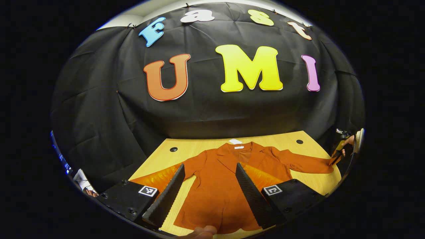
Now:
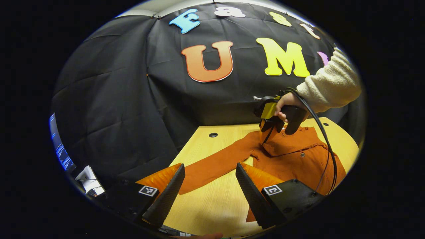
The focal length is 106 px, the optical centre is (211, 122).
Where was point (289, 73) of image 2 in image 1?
[252, 87]
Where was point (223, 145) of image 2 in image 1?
[178, 160]
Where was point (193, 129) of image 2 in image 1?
[160, 141]
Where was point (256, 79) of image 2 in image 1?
[213, 96]
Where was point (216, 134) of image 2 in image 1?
[176, 149]
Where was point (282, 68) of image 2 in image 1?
[243, 81]
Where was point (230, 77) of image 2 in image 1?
[185, 95]
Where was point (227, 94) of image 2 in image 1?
[183, 112]
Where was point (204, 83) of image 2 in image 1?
[162, 102]
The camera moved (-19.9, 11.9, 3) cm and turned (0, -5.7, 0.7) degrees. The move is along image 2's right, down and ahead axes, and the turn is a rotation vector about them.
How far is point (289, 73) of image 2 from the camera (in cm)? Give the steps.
In image 1: (252, 87)
Lens distortion: too large to triangulate
Depth ≈ 44.0 cm
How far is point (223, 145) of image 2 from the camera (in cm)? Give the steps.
In image 1: (178, 160)
Lens distortion: too large to triangulate
Depth ≈ 52.7 cm
